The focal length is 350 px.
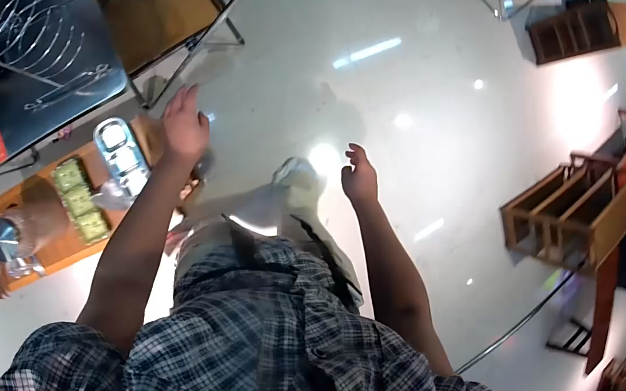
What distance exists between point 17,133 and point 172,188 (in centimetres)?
54.7

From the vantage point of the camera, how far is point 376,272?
53.4cm

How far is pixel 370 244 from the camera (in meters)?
0.566

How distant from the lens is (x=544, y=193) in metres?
1.563

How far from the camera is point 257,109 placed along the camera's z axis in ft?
4.511

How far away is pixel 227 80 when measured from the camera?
135.3 centimetres

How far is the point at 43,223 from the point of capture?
0.678 meters

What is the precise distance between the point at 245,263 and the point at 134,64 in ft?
3.574

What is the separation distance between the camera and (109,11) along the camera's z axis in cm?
111.8

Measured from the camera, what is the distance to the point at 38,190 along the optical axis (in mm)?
673

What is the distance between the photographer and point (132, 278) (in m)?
0.371

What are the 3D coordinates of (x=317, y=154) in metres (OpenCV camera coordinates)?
(0.021, -0.167, 1.443)

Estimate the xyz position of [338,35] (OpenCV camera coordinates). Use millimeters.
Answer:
(136, -715, 1480)

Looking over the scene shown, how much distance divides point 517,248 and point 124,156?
1.994 m

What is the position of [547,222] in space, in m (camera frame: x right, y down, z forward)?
(1.190, 0.154, 1.486)

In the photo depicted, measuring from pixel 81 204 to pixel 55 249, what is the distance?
14.9 centimetres
